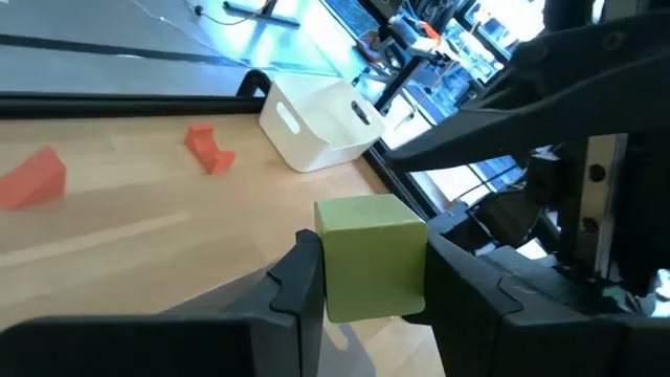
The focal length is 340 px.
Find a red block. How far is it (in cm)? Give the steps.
Position in the image: (215, 158)
Edges: (190, 125), (226, 169)
Size in the image = √((226 - 190)² + (169 - 125)²) = 57 px
Real size ≈ 7.4 cm
Distance = focal length × real size / size in the image = 340 × 7.4 / 57 = 44.1 cm
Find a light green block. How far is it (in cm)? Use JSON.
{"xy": [371, 229], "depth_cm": 9.2}
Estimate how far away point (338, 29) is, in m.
4.038
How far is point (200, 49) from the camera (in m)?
2.227
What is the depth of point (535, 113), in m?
0.109
